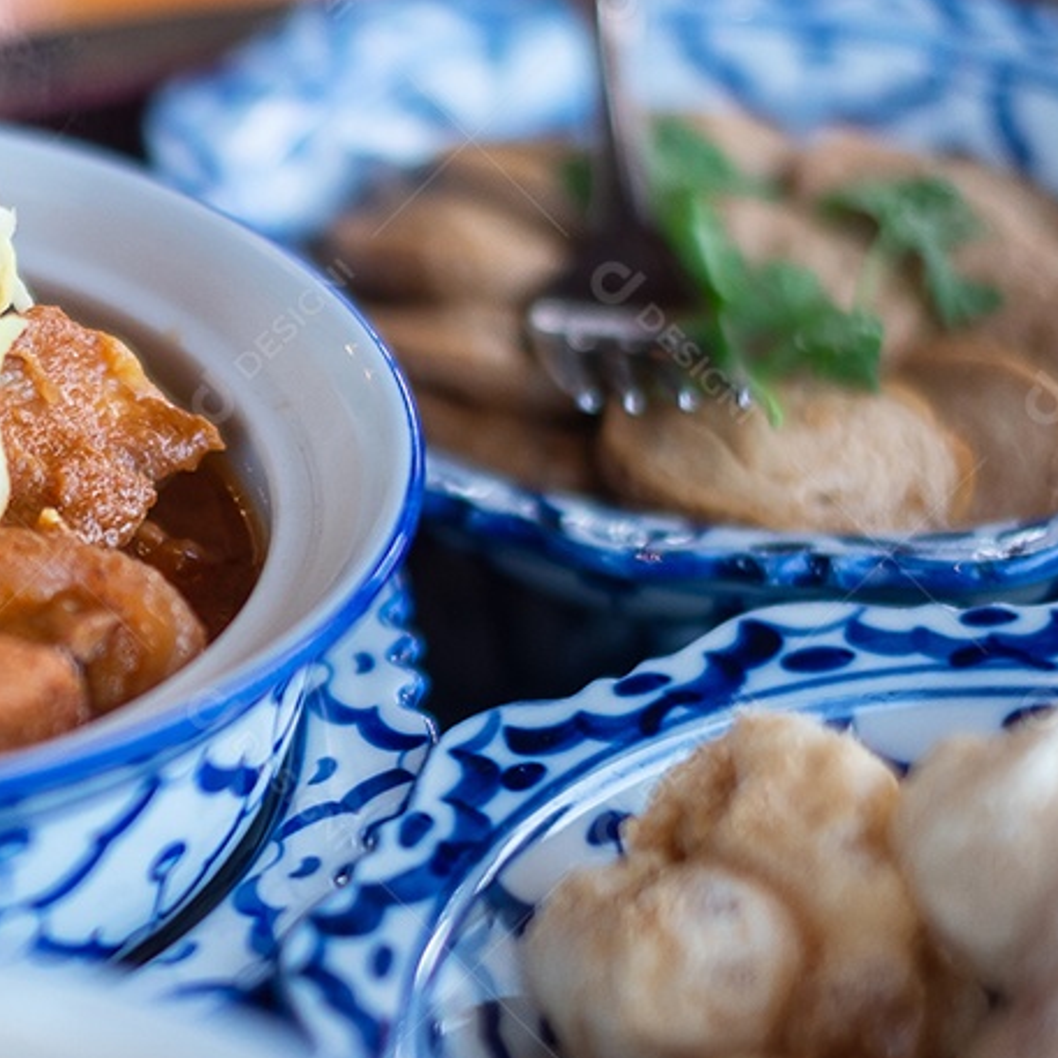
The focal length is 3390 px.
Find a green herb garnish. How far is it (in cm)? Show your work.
Position in the image: (795, 292)
Opposite edges: (568, 193), (994, 309)
Size in pixels = √((994 − 568)² + (309 − 193)²) = 442 px
Actual size ≈ 6.0 cm
Depth = focal length × actual size ÷ size in pixels = 3390 × 6.0 ÷ 442 = 46.0 cm
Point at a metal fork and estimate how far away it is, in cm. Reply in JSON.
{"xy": [616, 234], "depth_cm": 47.7}
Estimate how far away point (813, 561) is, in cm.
39.3
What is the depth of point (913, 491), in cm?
42.7
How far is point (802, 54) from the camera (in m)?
0.535
